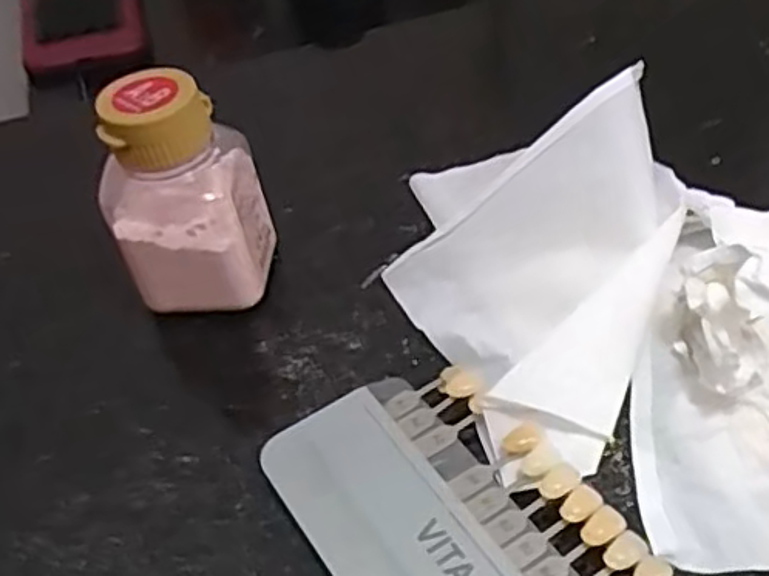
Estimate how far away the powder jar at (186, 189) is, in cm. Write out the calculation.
Edges: (138, 70), (219, 312)
Actual size ≈ 8.1 cm
Apparent size = √((219 − 138)² + (312 − 70)²) = 255 px
Focal length ≈ 860 px
Distance = focal length × actual size / apparent size = 860 × 8.1 / 255 = 27.3 cm
